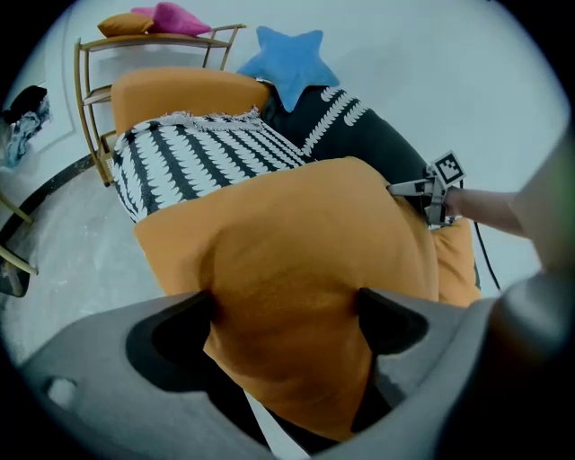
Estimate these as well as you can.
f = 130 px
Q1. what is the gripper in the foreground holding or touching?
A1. it's gripping a big piece of orange fabric that looks like a cushion or cover.

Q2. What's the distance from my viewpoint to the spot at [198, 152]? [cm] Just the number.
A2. 23.0

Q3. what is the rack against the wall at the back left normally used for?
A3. it's normally used for holding or storing things on its shelves.

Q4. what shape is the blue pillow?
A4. it's shaped like a star.

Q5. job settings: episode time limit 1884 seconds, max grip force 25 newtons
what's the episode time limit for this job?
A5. 1884 seconds

